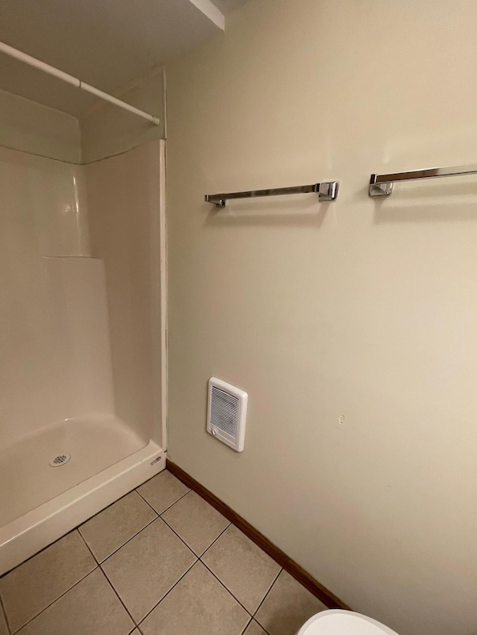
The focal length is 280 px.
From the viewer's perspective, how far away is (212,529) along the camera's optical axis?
4.15 feet

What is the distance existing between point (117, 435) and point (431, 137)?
1945 millimetres

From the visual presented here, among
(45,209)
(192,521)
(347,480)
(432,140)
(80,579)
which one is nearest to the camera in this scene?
(432,140)

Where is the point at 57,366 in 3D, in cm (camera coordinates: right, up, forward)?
(-110, -30, 170)

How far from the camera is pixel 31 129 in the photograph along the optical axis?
147 cm

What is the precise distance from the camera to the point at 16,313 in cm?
151

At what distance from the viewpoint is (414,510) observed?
30.0 inches

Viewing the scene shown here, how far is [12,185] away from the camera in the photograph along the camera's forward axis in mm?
1447

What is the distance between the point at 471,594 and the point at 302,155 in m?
1.27

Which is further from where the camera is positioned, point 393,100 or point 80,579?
point 80,579

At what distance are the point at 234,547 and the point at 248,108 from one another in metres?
1.70

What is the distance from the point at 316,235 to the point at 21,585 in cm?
162

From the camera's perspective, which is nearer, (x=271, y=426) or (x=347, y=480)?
(x=347, y=480)

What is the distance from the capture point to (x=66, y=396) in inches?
69.7

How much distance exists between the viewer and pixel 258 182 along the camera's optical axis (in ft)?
3.10

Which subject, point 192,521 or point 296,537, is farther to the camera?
point 192,521

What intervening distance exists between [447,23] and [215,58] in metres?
0.72

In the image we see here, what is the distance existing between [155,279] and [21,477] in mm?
1198

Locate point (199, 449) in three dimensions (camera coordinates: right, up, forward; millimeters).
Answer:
(-194, -658, 1380)

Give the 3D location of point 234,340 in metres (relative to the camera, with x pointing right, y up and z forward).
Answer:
(-0.01, -0.09, 1.11)

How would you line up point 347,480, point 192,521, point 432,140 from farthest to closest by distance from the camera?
1. point 192,521
2. point 347,480
3. point 432,140

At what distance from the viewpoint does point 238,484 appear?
123 centimetres

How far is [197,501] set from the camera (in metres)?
1.40
